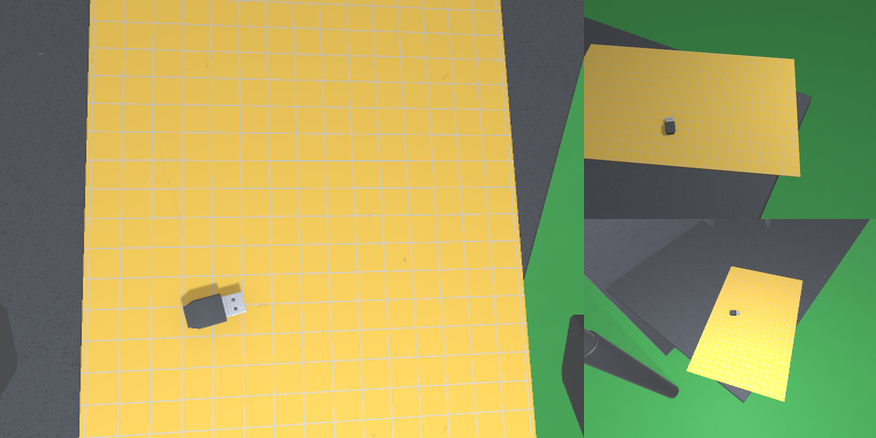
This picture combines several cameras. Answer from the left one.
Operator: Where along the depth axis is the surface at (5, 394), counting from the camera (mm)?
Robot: approx. 398 mm
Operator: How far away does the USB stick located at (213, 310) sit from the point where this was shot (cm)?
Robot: approx. 40.6 cm
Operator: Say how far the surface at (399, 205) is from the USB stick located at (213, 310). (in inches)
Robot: approx. 5.1 in
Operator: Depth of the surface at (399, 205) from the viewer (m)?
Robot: approx. 0.435 m
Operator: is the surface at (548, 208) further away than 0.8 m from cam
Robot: yes
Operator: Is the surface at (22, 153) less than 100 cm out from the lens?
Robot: yes
